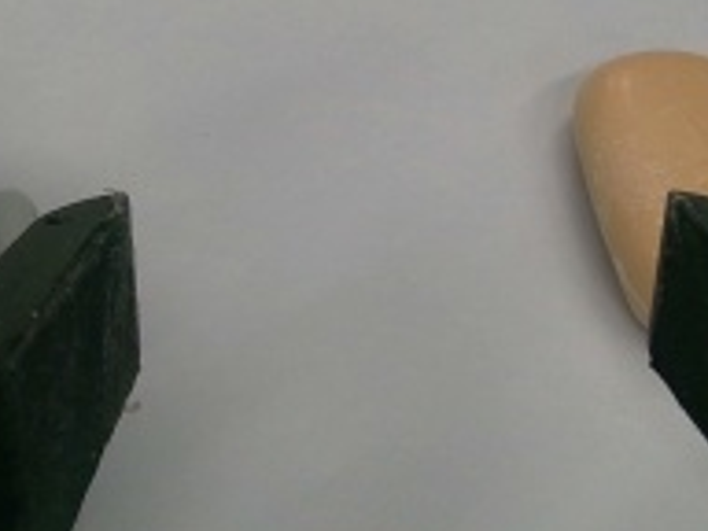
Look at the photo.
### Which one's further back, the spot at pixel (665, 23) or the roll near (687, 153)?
The spot at pixel (665, 23).

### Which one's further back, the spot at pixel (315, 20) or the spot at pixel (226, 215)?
The spot at pixel (315, 20).

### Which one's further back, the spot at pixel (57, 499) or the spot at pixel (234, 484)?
The spot at pixel (234, 484).

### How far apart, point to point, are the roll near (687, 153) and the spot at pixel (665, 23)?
Roughly 78 mm.

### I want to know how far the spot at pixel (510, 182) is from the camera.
Roughly 224 mm.

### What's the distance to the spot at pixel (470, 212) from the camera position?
Roughly 218 mm.

